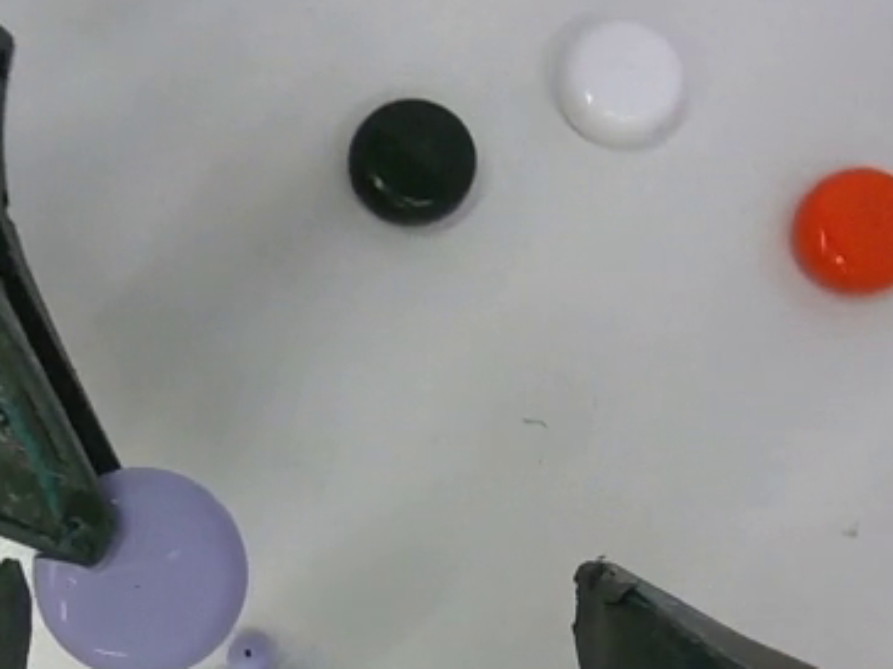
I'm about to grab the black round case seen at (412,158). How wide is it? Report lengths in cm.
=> 4.8 cm.
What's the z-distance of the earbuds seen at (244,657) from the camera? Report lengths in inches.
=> 13.2 in.
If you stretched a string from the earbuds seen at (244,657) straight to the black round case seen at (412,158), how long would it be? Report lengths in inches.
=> 7.6 in.
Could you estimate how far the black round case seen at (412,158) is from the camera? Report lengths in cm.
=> 35.9 cm.
